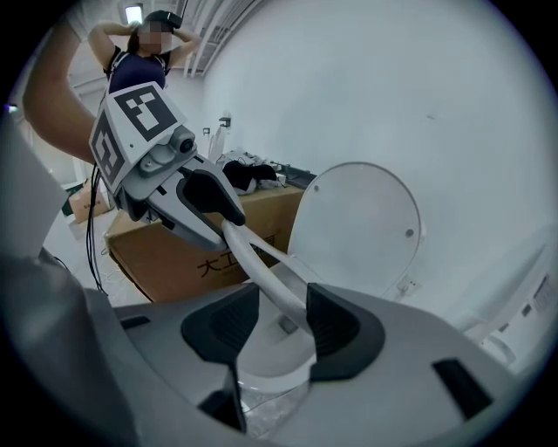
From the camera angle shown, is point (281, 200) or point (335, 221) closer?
point (335, 221)

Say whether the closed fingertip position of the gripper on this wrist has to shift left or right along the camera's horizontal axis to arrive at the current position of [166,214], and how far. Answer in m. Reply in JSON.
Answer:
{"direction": "left", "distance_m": 0.086}

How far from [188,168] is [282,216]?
1.498 ft

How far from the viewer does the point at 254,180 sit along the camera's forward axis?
492mm

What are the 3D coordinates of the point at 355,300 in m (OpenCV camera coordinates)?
(0.041, 0.046, 0.062)

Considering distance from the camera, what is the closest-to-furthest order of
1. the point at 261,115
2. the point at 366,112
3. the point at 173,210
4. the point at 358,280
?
the point at 173,210 < the point at 358,280 < the point at 366,112 < the point at 261,115

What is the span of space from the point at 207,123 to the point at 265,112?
2.317m

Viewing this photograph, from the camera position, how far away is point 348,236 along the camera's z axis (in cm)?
33.2

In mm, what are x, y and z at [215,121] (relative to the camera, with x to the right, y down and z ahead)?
(-1080, -1593, 1724)

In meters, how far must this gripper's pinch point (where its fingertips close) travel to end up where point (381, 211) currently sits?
0.290

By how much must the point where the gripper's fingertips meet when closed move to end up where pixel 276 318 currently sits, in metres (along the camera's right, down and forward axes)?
(-0.016, 0.378, 0.389)

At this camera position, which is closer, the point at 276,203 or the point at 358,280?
the point at 358,280

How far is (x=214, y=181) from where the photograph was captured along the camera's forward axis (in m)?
0.146

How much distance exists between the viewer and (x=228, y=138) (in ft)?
4.654

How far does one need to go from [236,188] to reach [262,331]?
573mm

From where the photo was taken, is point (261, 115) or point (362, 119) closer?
point (362, 119)

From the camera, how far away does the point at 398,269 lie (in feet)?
0.786

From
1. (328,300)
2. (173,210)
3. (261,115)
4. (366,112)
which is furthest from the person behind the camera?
(261,115)

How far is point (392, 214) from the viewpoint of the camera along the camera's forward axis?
0.242 meters

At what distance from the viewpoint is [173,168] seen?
10.4 cm

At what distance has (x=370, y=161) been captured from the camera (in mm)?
426

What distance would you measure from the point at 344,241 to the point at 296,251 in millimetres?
204

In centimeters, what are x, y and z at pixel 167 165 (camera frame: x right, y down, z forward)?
(-10.6, -5.0, 9.4)

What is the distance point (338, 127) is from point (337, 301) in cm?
65.1

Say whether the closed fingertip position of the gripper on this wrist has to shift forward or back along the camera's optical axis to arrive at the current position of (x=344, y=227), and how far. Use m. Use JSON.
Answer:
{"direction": "forward", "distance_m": 0.230}

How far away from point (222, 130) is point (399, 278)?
5.220ft

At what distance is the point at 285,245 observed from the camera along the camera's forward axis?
690 millimetres
